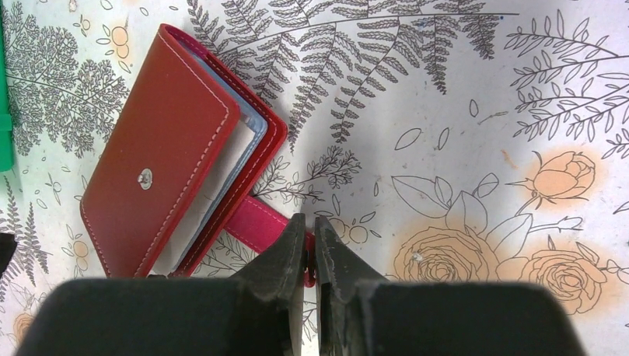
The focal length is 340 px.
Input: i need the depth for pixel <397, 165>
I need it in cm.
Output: 13.9 centimeters
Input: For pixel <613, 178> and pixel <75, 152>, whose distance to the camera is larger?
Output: pixel <75, 152>
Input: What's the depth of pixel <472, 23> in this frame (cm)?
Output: 12.2 centimeters
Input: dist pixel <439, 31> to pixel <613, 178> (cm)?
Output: 8.0 centimeters
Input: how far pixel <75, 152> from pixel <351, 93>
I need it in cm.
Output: 17.1 centimeters
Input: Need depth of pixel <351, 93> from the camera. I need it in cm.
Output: 14.1 centimeters
